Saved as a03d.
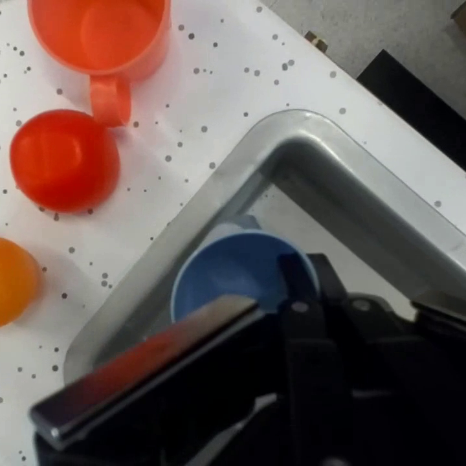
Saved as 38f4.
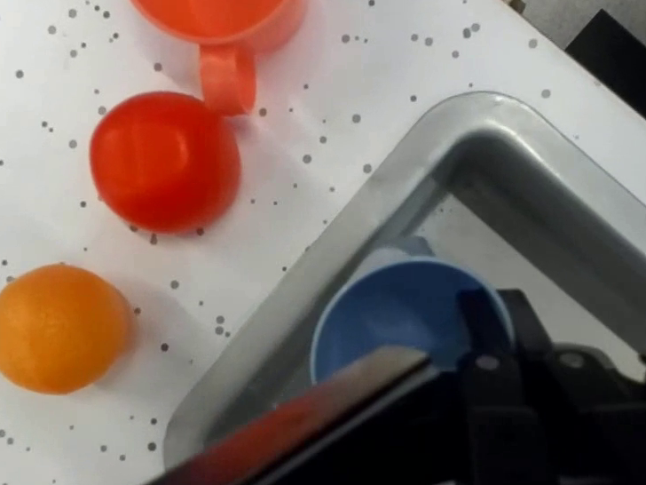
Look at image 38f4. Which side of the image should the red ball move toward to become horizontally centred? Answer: right
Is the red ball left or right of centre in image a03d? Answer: left
